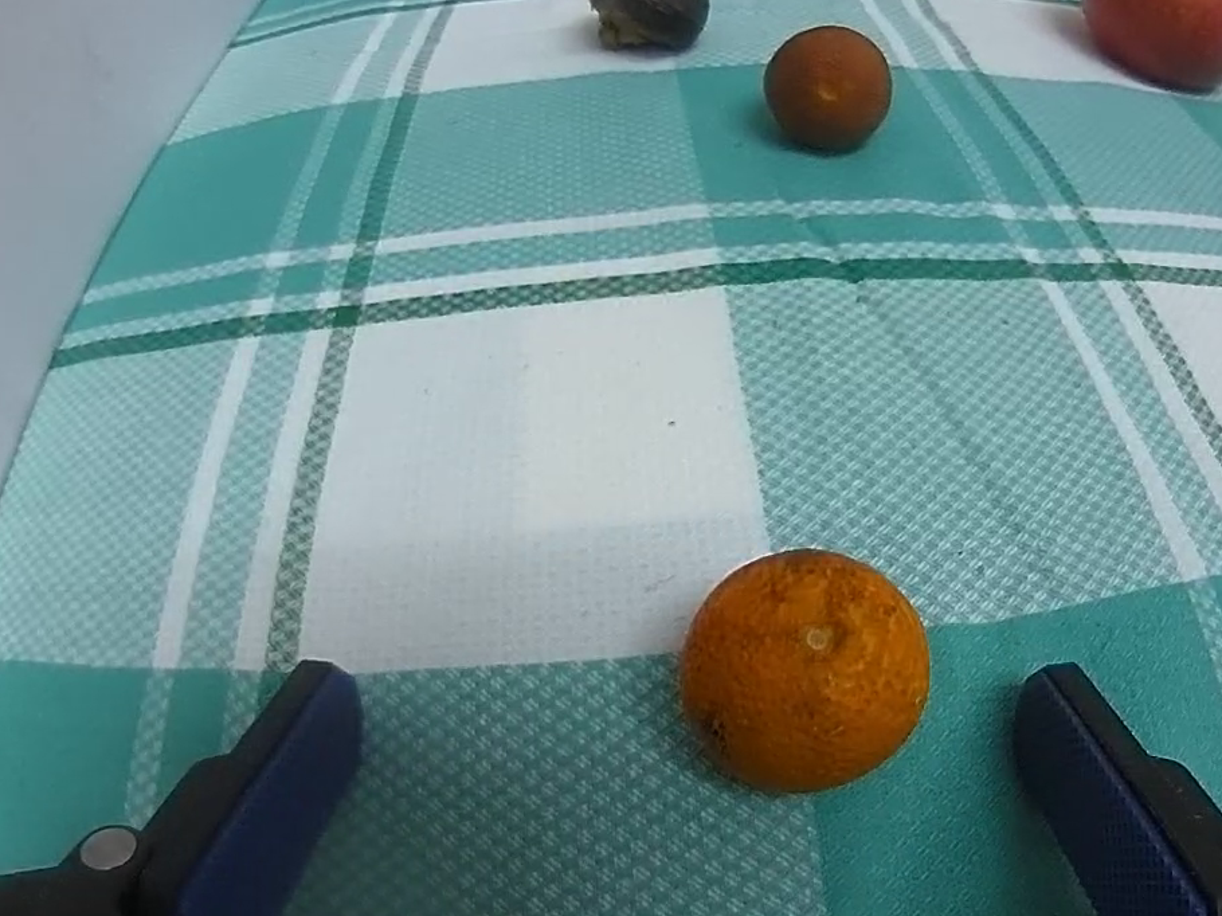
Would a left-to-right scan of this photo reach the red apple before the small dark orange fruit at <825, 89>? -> no
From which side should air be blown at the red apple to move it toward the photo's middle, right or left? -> right
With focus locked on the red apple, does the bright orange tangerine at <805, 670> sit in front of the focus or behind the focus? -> in front of the focus
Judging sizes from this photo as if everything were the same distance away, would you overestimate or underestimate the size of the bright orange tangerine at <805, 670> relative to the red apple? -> overestimate
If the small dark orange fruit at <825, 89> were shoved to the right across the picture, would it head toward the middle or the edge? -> the edge
